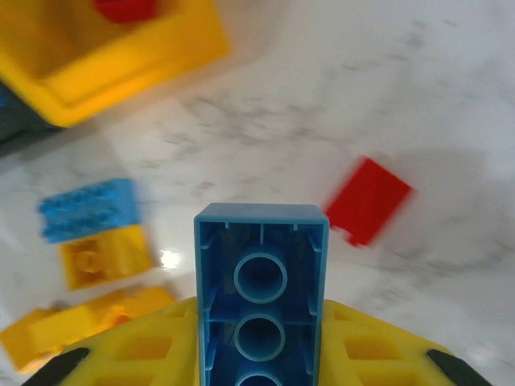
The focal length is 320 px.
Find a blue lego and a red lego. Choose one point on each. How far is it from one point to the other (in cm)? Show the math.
Blue lego: pixel (261, 252), depth ≈ 7.7 cm
Red lego: pixel (371, 196), depth ≈ 16.4 cm
Gap across the image ≈ 6.0 cm
Depth gap = 16.4 − 7.7 = 8.7 cm
Distance = √(gap across the image² + depth gap²) = √(6.0² + 8.7²) = 10.6 cm
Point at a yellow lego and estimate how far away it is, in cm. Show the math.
Location: (111, 255)
Edge pixels: (64, 267), (147, 245)
Apparent size = √((147 − 64)² + (267 − 245)²) = 86 px
True size ≈ 5.4 cm
Depth = focal length × true size ÷ apparent size = 320 × 5.4 ÷ 86 = 20.1 cm
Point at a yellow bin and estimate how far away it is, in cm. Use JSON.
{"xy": [68, 40], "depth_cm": 21.3}
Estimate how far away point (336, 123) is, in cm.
18.4
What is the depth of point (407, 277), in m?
0.174
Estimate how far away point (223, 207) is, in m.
0.087
